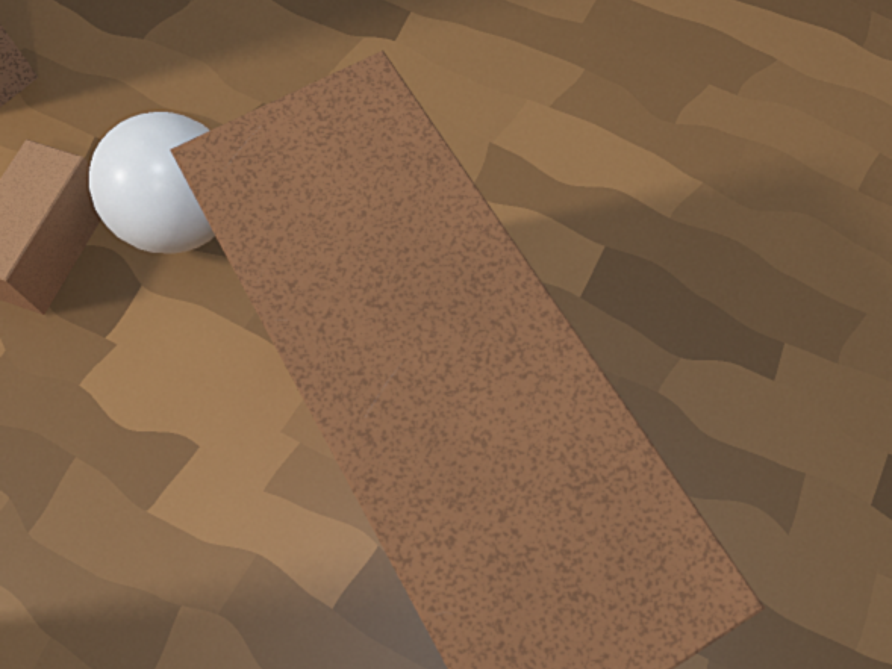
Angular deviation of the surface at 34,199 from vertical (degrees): 90
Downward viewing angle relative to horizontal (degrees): 67
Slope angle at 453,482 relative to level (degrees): 0
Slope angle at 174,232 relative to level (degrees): 79
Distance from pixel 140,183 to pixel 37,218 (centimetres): 6.0
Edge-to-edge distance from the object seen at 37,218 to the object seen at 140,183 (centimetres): 0.8
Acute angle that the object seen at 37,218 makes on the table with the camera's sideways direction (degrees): 70
